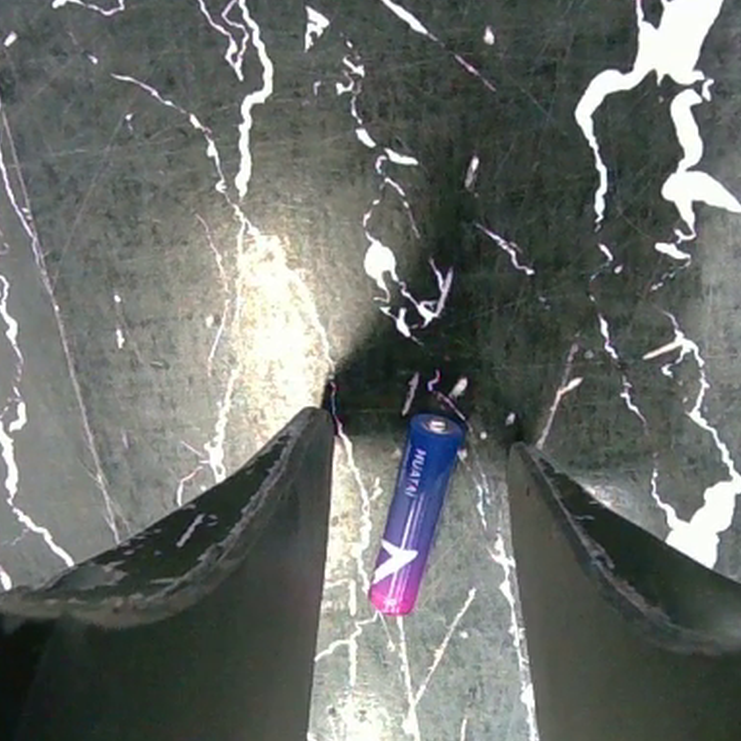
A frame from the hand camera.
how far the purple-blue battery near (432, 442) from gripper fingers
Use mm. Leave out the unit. 8
